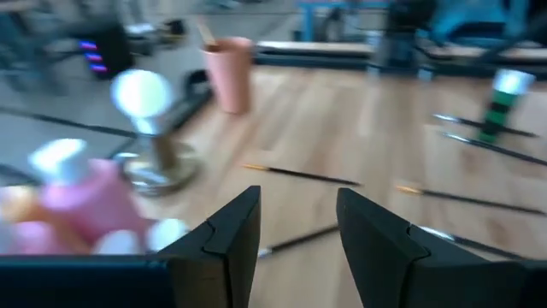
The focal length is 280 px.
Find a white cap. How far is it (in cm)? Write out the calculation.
Position in the image: (57, 159)
Edge pixels: (55, 140), (62, 184)
Size in the image = √((62 - 55)² + (184 - 140)²) = 45 px
True size ≈ 3.1 cm
Depth = focal length · true size / size in the image = 280 · 3.1 / 45 = 19.3 cm
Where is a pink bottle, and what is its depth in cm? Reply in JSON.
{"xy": [86, 192], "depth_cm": 19.0}
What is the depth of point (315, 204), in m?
0.344
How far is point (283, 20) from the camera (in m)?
4.108
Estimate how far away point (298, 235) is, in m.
0.310
